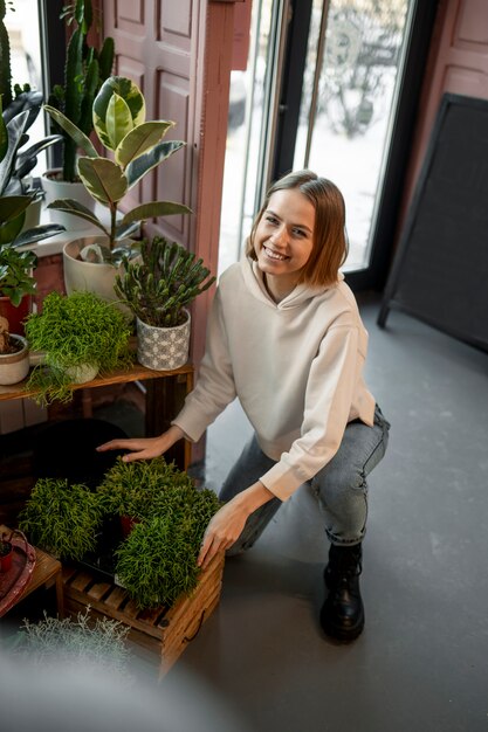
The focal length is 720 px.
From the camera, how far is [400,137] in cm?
339

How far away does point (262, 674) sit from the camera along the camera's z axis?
5.62ft

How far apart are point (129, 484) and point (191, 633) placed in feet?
1.30

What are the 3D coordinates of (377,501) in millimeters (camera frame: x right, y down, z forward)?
(429, 435, 2311)

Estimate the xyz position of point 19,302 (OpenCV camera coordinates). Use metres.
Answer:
(-0.50, -0.14, 1.61)

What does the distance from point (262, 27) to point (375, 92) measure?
0.74 meters

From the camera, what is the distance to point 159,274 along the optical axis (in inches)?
70.7

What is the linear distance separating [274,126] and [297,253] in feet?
4.86

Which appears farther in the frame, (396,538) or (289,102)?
(289,102)

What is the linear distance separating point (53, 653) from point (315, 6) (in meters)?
2.46

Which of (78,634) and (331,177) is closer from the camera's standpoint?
(78,634)

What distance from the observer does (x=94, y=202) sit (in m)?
2.19

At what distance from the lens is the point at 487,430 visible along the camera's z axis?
107 inches

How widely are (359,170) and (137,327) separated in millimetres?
2040

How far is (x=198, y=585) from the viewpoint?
162 centimetres

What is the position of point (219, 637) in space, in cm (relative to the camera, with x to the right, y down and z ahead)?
(-6, 68, 179)

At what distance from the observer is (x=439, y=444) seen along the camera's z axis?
2.61 meters

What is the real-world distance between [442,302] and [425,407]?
57cm

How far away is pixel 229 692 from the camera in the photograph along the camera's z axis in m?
1.66

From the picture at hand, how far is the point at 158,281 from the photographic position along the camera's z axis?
1.74 metres

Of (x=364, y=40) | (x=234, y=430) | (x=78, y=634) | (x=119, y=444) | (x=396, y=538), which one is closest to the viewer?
(x=78, y=634)

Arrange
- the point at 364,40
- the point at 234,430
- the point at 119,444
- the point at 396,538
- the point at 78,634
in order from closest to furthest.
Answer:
the point at 78,634
the point at 119,444
the point at 396,538
the point at 234,430
the point at 364,40

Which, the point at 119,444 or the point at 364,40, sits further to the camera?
the point at 364,40
